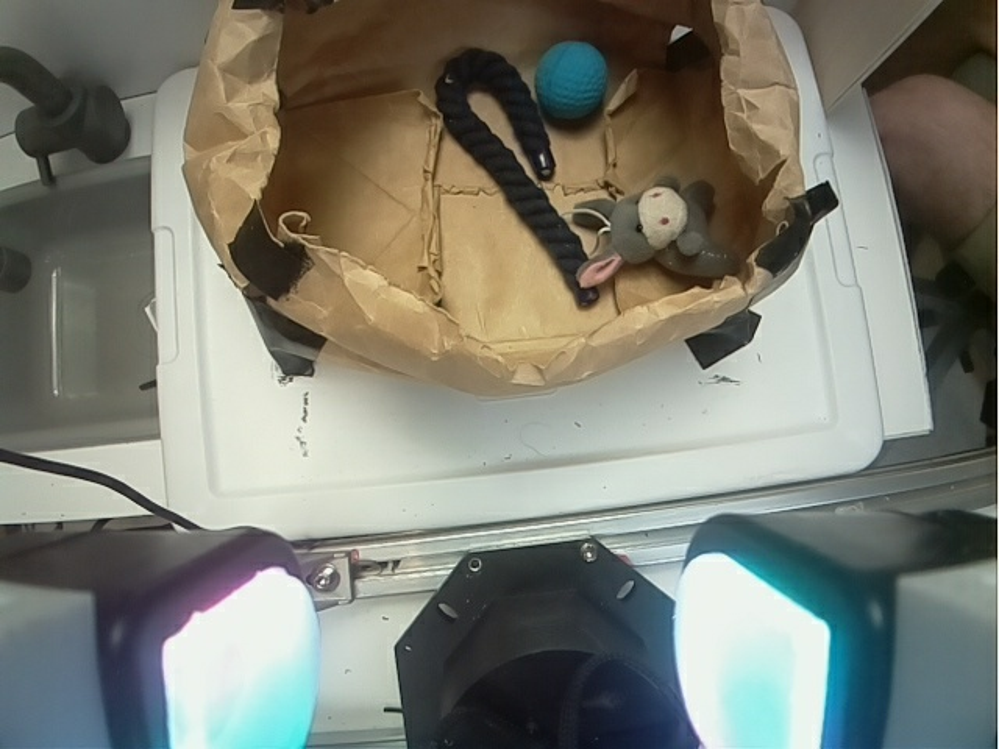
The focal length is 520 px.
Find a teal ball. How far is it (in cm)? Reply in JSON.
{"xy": [570, 78], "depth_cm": 27.1}
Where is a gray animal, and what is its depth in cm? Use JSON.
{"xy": [657, 225], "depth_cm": 25.2}
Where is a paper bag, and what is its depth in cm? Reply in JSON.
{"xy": [348, 214], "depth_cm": 29.3}
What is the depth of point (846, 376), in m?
0.284
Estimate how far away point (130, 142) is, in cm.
31.4
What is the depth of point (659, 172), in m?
0.296
